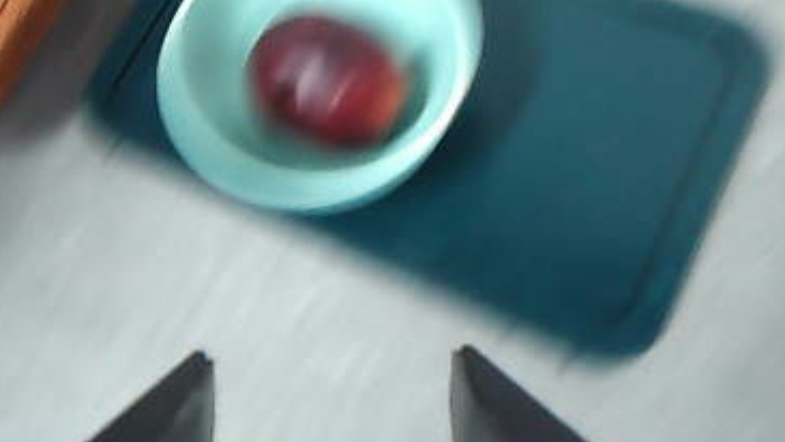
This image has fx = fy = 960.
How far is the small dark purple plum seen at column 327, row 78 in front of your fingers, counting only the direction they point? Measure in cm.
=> 25.0 centimetres
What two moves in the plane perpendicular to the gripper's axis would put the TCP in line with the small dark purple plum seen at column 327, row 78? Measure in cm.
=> Left: 0.1 centimetres; down: 3.6 centimetres
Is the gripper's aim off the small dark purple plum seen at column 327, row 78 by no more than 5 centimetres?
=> Yep
